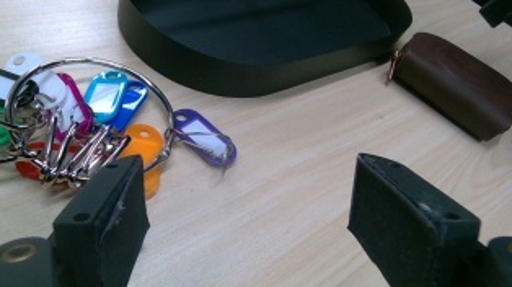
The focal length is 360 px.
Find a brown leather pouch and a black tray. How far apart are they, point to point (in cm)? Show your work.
Brown leather pouch: pixel (459, 85), depth ≈ 28.4 cm
Black tray: pixel (245, 28), depth ≈ 29.7 cm
Offset in the image plane ≈ 17.9 cm
Depth offset = 29.7 − 28.4 = 1.3 cm
Distance = √(offset in the image plane² + depth offset²) = √(17.9² + 1.3²) = 17.9 cm
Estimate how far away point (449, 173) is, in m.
0.256
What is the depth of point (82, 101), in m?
0.191
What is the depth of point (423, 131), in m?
0.280
